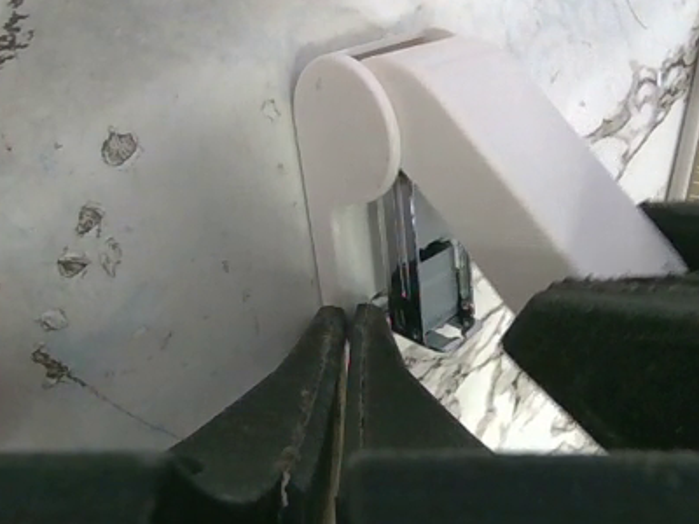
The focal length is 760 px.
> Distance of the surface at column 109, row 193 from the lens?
11.9 cm.
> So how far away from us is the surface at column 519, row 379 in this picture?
21.3 cm.
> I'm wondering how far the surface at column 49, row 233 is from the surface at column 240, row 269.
3.5 cm.
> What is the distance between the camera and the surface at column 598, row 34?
19.4 cm.
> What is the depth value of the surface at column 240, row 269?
13.9 cm.
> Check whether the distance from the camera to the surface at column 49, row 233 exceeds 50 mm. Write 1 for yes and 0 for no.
1
